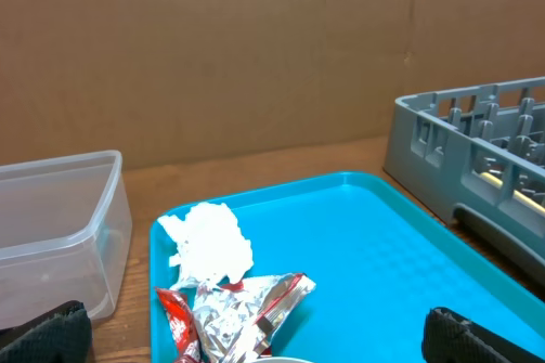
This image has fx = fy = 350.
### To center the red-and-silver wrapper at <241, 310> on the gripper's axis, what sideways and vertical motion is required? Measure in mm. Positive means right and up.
[-13, -130]

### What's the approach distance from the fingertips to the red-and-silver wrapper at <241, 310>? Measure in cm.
13.9

